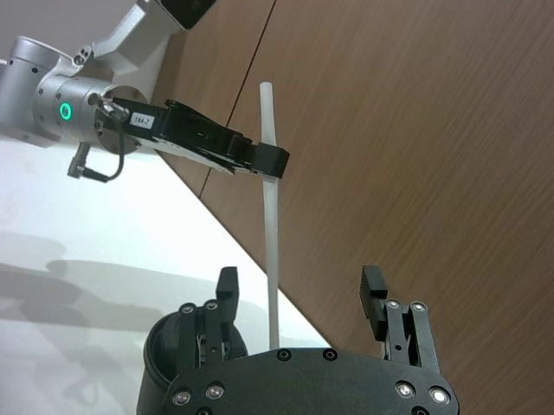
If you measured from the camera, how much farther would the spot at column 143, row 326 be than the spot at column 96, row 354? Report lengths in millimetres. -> 55
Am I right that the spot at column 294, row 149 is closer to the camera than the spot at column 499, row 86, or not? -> No.
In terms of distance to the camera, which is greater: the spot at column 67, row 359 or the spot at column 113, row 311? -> spot at column 113, row 311
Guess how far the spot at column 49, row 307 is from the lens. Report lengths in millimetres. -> 372
